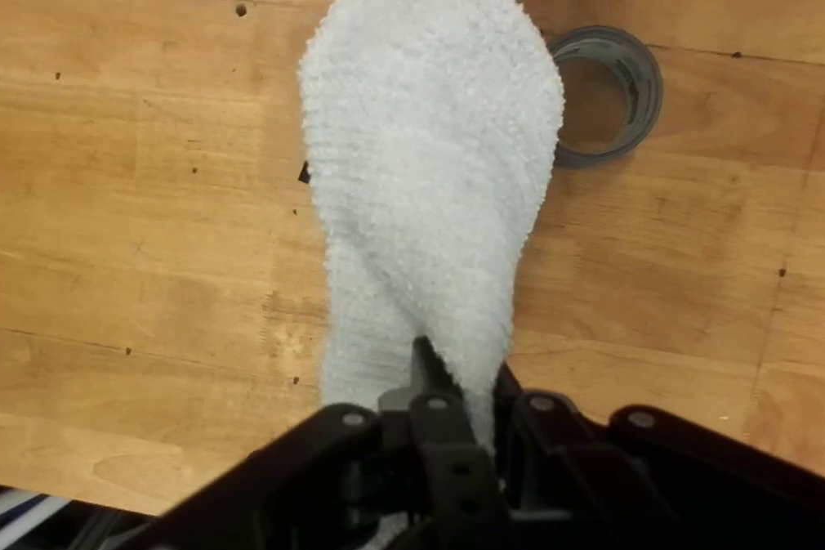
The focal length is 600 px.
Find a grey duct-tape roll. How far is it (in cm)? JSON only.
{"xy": [600, 43], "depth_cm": 42.8}
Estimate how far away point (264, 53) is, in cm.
48.7
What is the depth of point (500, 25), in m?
0.162
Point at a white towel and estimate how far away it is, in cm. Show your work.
Position in the image: (430, 76)
Edges: (320, 221), (534, 221)
Apparent span = 534 - 320 = 214 px
Actual span: about 6.3 cm
Depth = focal length * actual span / apparent span = 600 * 6.3 / 214 = 17.7 cm
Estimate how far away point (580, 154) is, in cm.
43.2
